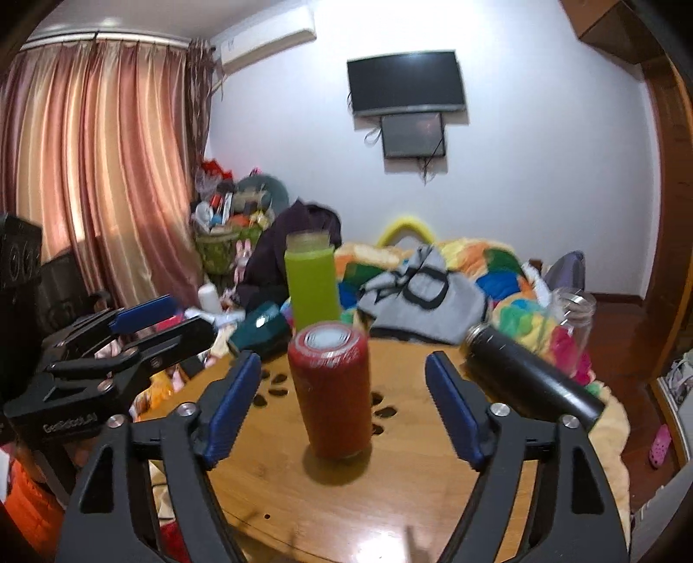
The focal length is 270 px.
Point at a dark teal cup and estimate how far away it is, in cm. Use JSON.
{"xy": [260, 331], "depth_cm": 37.3}
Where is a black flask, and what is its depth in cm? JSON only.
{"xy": [529, 381], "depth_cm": 21.3}
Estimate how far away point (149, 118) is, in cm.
128.5
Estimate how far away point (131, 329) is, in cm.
15.5
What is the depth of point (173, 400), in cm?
29.5
